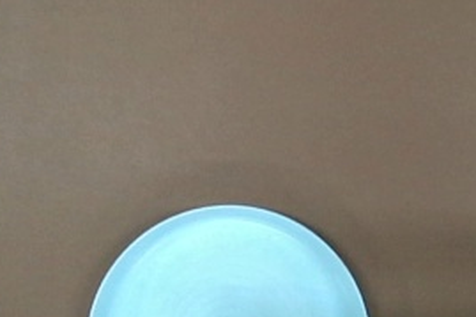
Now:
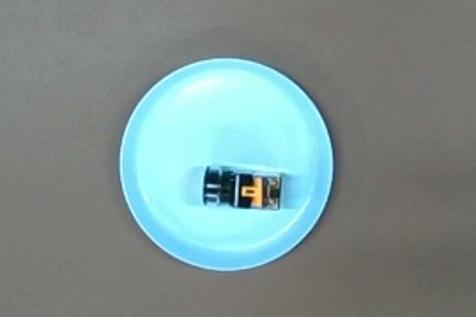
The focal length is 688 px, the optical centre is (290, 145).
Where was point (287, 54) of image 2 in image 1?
[315, 200]
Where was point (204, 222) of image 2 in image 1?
out of view
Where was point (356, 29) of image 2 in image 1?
[404, 172]
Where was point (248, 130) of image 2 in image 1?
[260, 298]
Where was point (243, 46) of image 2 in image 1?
[258, 189]
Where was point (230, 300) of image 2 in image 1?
out of view
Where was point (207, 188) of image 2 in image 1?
out of view
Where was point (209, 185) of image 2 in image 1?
out of view
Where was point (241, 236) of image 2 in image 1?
out of view
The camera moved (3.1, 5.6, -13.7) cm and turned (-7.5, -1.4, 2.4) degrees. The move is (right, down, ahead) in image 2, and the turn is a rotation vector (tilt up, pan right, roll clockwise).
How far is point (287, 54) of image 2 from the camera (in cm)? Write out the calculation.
In image 1: (315, 200)
Lens distortion: small
Corrected for the turn = (315, 200) rotated by (7.5, 1.4, -2.4) degrees = (332, 108)
Disparity in y = 108 − 54 = 54 px
Pixels from centre = 108 − 145 = -37 px
Depth = (focal length × move down − pixels from centre × move ahead) / disparity = (688 × 5.6 − (-37) × (-13.7)) / 54 = (3852.8 − 506.9) / 54 = 3345.9 / 54 = 62.0 cm
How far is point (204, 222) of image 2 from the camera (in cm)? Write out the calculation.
In image 1: out of view, so can't triangulate
Depth ≈ 61.8 cm
